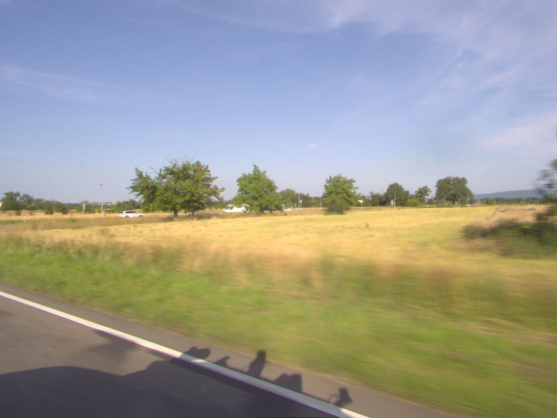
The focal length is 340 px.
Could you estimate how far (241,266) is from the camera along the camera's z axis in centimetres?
726

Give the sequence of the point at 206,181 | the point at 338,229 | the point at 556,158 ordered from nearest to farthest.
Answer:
the point at 556,158
the point at 338,229
the point at 206,181

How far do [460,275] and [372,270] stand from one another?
1.49m

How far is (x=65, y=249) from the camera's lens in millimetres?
12427

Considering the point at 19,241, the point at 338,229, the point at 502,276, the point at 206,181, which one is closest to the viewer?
the point at 502,276

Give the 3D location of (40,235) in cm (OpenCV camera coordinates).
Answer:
(-972, 106, 1436)

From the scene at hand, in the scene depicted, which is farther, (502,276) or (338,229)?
(338,229)

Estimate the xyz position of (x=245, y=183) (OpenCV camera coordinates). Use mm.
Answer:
(-4988, -3716, 52142)

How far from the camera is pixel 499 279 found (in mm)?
4857

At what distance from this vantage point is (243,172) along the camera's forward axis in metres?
53.2

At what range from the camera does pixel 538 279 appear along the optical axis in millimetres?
4670

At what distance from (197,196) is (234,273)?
33257mm

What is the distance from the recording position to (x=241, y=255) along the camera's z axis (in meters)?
7.44

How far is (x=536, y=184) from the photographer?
9514 millimetres

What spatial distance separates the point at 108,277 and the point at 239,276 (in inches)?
123

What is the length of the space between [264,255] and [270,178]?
46236mm

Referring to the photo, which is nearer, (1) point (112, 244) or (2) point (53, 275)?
(2) point (53, 275)

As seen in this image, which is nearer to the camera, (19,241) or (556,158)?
(556,158)

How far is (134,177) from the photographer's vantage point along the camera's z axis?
4055cm

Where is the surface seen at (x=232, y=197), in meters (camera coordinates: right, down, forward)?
(-7.31, -1.72, 54.64)

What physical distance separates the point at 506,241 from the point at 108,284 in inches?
424

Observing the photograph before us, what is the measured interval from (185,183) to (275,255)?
109 feet

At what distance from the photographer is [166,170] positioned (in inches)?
1516
